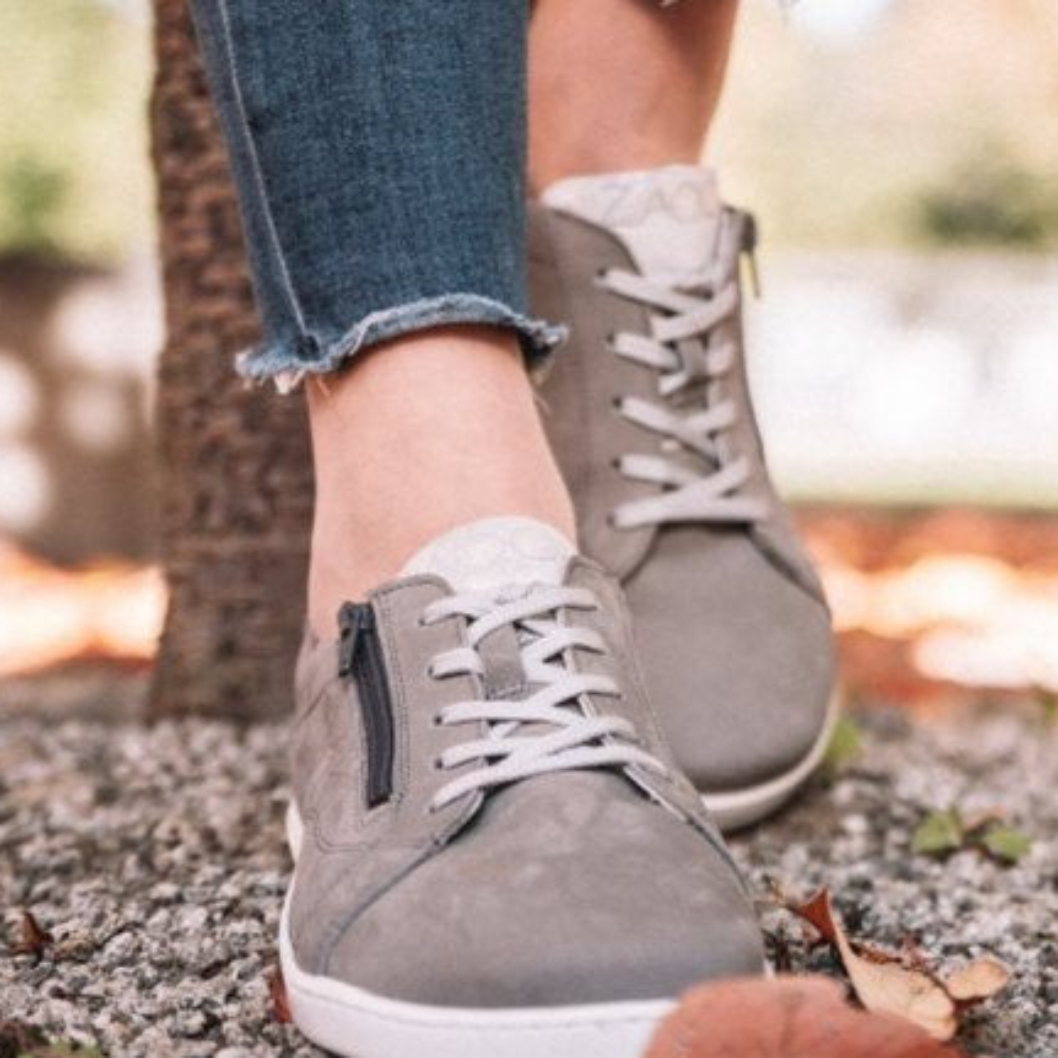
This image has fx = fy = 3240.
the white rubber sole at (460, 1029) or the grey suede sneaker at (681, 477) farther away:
grey suede sneaker
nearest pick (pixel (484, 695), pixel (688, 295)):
pixel (484, 695)
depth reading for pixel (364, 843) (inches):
30
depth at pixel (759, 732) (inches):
35
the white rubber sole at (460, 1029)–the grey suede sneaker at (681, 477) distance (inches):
9
